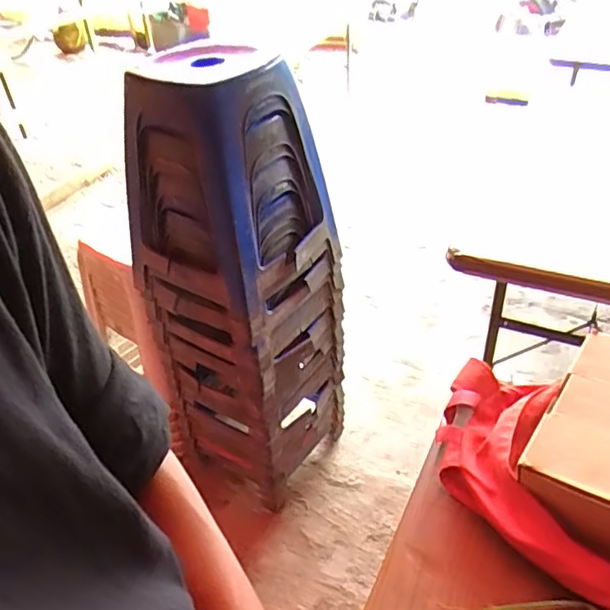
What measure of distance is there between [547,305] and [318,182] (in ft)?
4.13

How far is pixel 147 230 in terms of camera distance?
1119mm

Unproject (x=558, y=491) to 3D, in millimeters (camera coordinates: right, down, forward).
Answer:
(280, 206, 622)

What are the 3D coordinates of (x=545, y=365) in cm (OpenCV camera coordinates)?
(78.7, 19.9, 183.7)

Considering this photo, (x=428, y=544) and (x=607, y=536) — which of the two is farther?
(x=428, y=544)

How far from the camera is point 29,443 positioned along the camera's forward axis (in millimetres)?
205

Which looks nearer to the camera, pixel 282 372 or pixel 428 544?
pixel 428 544

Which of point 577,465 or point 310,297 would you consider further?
point 310,297

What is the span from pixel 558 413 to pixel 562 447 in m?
0.05

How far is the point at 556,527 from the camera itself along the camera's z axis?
2.085 feet

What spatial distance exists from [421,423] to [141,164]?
1.12 m

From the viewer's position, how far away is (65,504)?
0.22 meters

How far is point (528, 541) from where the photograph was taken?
2.088ft

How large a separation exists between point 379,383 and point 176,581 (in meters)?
1.57

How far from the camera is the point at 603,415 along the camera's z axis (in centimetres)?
66.6

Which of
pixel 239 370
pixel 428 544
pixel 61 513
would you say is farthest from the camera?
pixel 239 370

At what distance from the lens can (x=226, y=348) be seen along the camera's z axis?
1181 millimetres

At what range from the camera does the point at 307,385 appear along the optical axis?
1.42 m

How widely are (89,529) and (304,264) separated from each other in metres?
0.91

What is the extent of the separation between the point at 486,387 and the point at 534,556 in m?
0.24

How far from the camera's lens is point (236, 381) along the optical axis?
122.9 centimetres

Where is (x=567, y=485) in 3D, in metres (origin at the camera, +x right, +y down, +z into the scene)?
(0.286, 0.197, 0.613)

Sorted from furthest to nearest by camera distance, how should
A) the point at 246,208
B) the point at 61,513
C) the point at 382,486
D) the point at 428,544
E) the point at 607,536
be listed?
the point at 382,486, the point at 246,208, the point at 428,544, the point at 607,536, the point at 61,513
